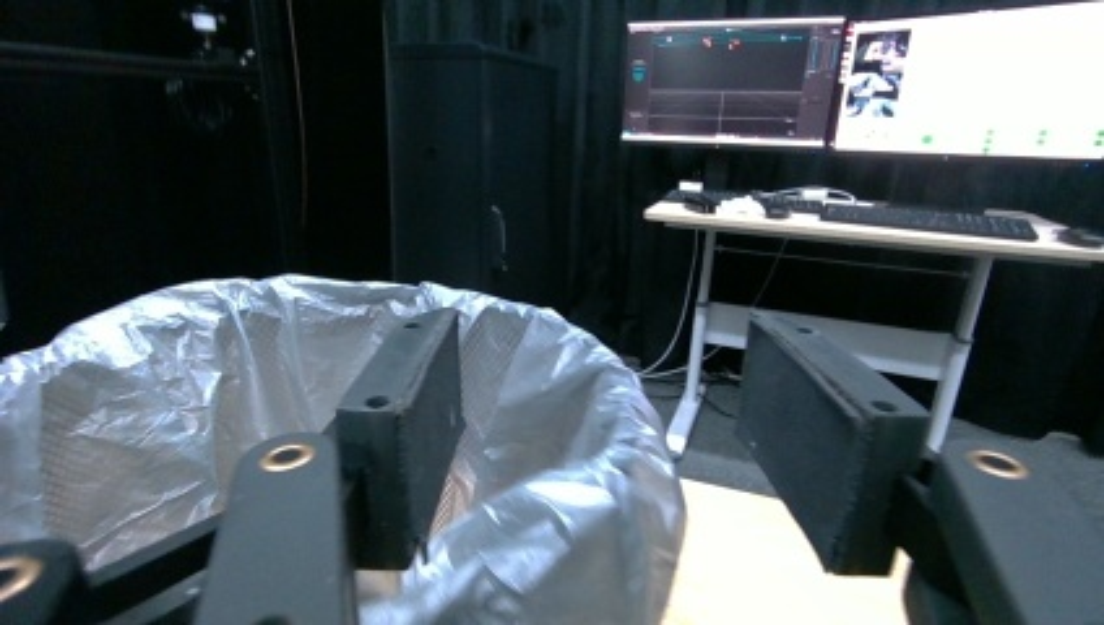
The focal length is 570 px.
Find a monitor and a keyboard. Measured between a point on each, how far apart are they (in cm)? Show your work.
Monitor: pixel (730, 79), depth ≈ 163.6 cm
Keyboard: pixel (998, 227), depth ≈ 127.5 cm
Difference in the image plane ≈ 69.3 cm
Depth difference = 163.6 − 127.5 = 36.1 cm
Total distance = √(difference in the image plane² + depth difference²) = √(69.3² + 36.1²) = 78.1 cm
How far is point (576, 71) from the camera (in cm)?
203.4
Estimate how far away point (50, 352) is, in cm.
22.8
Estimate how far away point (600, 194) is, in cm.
215.9
